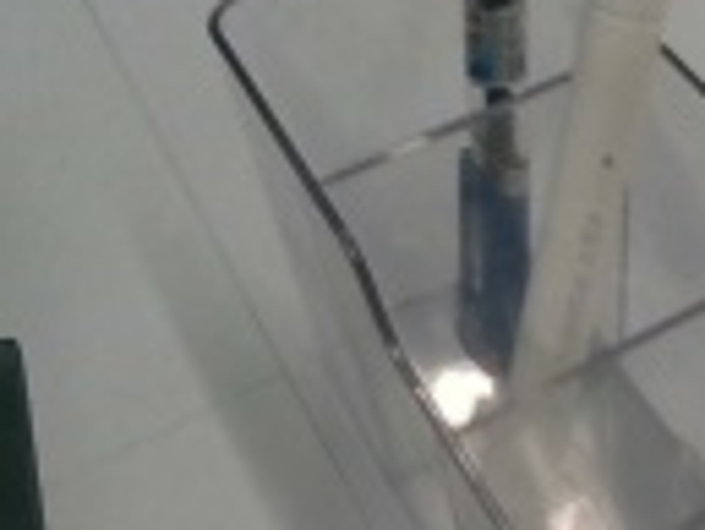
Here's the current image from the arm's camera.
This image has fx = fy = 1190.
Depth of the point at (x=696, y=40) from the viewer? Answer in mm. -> 329
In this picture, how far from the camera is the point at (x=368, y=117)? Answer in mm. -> 235
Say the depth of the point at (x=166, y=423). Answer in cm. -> 27.9
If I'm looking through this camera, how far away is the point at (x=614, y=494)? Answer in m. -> 0.236
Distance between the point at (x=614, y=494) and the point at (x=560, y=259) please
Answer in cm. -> 6.5
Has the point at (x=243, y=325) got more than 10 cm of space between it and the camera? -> Yes.
